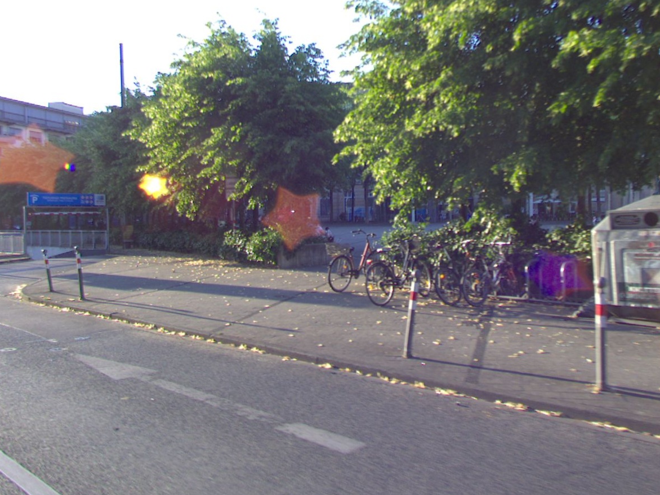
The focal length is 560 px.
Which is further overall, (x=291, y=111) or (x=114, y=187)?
(x=114, y=187)

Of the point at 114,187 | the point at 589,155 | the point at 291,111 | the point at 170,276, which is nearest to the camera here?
the point at 589,155

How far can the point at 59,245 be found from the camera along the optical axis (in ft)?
107

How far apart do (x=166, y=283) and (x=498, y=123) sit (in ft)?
28.8

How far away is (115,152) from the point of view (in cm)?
2883

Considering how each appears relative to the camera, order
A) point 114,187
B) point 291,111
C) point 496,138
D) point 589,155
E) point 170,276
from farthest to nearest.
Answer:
point 114,187, point 291,111, point 170,276, point 496,138, point 589,155

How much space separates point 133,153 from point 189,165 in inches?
381

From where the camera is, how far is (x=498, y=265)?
929cm

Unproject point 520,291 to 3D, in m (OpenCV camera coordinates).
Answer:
(3.26, 0.74, 9.58)

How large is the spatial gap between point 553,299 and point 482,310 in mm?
1191

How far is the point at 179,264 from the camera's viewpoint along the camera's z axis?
18.8 m

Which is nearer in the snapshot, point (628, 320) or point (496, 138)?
point (628, 320)

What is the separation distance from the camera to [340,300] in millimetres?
9938

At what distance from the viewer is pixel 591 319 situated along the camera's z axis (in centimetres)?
749

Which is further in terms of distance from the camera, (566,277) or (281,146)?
(281,146)

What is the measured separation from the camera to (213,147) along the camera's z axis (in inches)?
674

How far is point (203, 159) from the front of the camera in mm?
18956

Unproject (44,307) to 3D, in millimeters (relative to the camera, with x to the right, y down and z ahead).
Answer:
(-5526, 1128, 11159)

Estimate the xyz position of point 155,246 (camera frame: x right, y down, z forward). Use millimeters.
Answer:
(-8301, -84, 27098)

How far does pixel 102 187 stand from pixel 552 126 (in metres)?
27.4

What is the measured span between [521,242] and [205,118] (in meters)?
11.8

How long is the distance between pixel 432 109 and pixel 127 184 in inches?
717

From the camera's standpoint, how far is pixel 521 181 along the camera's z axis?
380 inches
